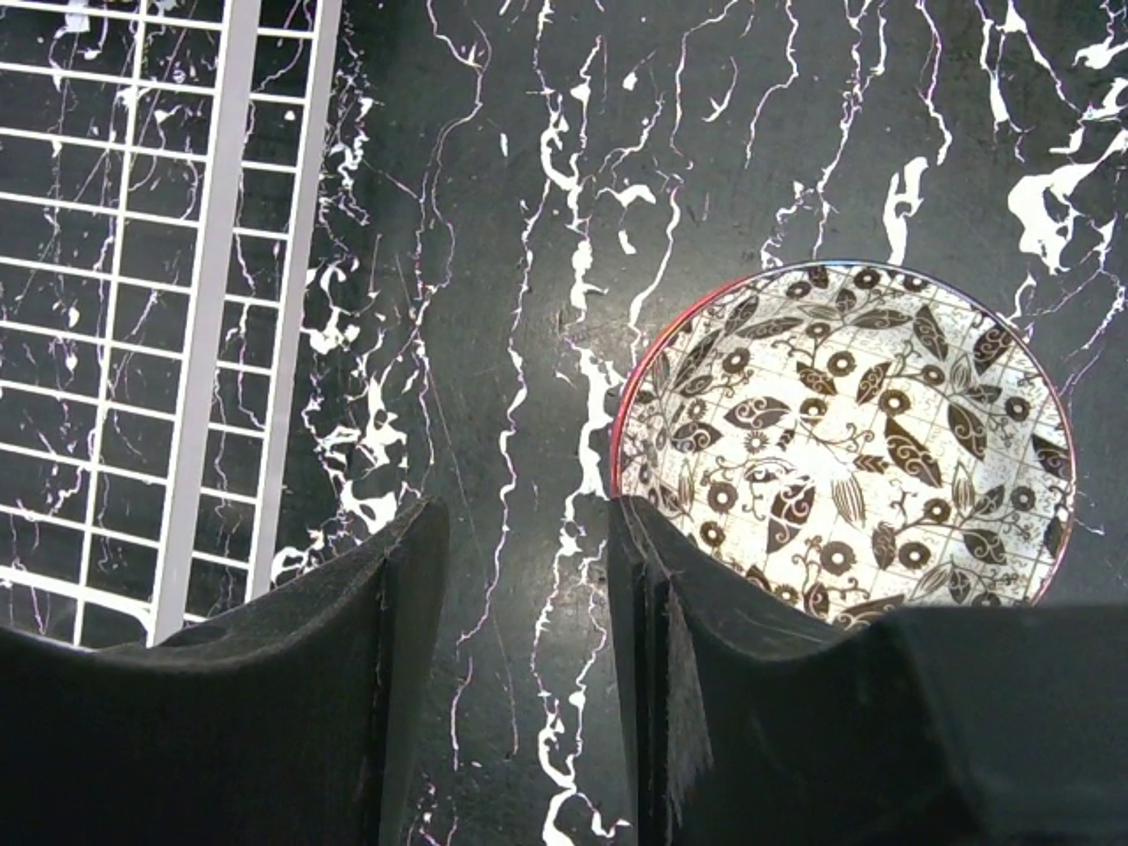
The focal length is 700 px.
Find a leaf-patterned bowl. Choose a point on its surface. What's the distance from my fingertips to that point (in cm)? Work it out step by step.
Where the fingertips would meet: pixel (527, 507), depth ≈ 14.9 cm
Leaf-patterned bowl: pixel (839, 423), depth ≈ 23.8 cm
Ahead = object depth − fingertip depth = 23.8 − 14.9 = 8.9 cm
Right of the fingertips ≈ 10.2 cm
Down from the fingertips ≈ -1.9 cm
Straight-line distance = √(ahead² + right² + down²) = √(8.9² + 10.2² + (-1.9)²) = 13.7 cm
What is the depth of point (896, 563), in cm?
22.6
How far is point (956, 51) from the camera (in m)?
0.27
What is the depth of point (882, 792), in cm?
4.4
